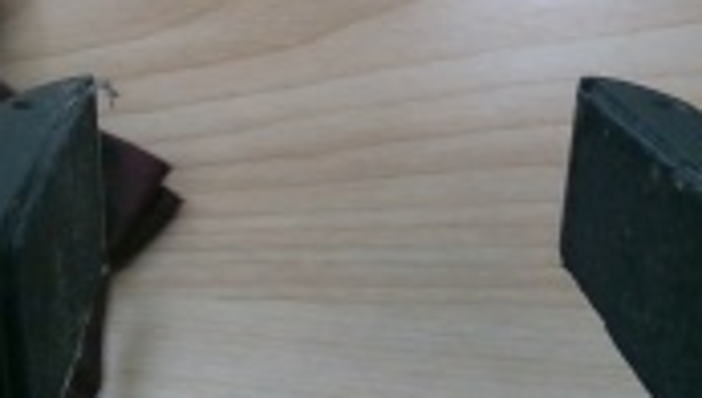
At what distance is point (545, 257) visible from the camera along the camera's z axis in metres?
0.16

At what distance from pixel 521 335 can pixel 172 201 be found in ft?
0.23

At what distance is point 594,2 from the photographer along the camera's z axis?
0.20m

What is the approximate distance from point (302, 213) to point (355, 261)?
1.5cm

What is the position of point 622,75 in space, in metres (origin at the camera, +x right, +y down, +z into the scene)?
(0.055, -0.026, 0.185)

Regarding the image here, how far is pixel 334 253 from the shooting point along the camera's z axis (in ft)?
0.55

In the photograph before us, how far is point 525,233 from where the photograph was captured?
0.543 ft

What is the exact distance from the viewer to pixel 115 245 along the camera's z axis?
0.17 metres

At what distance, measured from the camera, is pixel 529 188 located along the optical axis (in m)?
0.17

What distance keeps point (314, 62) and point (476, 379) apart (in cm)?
7.9

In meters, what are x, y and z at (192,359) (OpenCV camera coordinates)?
(-0.028, 0.028, 0.156)

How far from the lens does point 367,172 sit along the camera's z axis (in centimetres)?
17.6

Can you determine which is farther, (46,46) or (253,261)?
(46,46)

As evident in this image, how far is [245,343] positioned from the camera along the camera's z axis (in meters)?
0.16

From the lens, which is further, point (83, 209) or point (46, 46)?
point (46, 46)

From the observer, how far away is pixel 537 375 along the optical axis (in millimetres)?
150

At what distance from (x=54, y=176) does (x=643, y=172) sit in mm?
57

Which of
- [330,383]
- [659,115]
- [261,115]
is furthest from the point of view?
[261,115]

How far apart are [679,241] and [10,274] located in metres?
0.06

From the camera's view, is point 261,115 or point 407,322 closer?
point 407,322

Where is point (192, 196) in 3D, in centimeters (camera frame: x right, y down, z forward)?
(-3.2, -0.1, 17.6)

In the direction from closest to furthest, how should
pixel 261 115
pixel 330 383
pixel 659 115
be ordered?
1. pixel 659 115
2. pixel 330 383
3. pixel 261 115

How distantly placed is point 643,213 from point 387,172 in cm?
8.9
